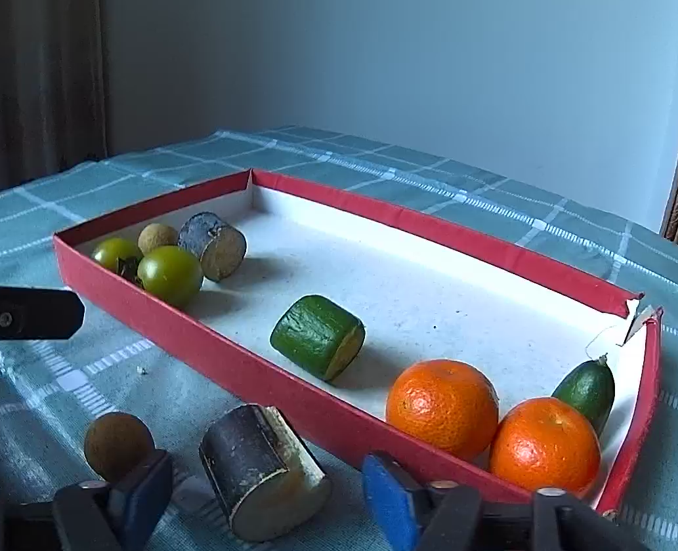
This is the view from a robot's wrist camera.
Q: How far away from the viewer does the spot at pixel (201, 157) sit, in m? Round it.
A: 0.59 m
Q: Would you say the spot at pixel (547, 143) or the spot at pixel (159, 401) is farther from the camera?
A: The spot at pixel (547, 143)
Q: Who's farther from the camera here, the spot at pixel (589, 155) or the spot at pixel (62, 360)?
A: The spot at pixel (589, 155)
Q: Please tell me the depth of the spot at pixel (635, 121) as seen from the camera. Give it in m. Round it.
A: 0.72 m
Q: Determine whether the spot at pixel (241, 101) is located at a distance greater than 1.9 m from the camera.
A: No
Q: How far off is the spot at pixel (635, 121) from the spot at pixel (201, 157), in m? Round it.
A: 0.71 m
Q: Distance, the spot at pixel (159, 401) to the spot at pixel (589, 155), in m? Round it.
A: 0.83 m
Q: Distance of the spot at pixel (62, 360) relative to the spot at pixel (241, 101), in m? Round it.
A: 0.88 m
